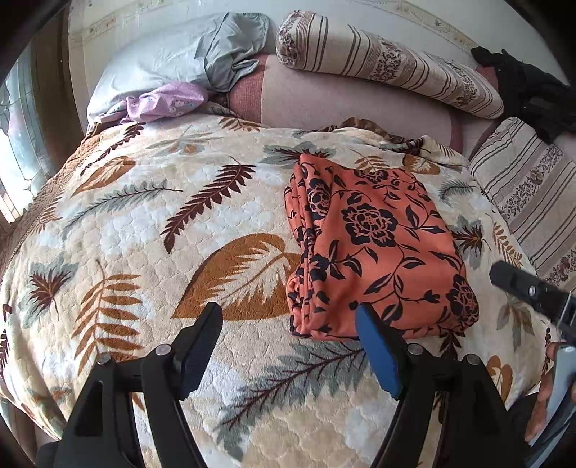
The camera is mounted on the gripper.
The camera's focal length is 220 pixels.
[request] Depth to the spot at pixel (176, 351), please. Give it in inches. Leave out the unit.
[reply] 2.8
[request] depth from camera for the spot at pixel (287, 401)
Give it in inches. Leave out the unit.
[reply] 6.2
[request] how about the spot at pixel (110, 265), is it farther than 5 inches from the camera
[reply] Yes.
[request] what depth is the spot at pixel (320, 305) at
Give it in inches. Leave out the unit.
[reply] 6.4
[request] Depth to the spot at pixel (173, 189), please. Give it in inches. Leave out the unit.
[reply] 12.6
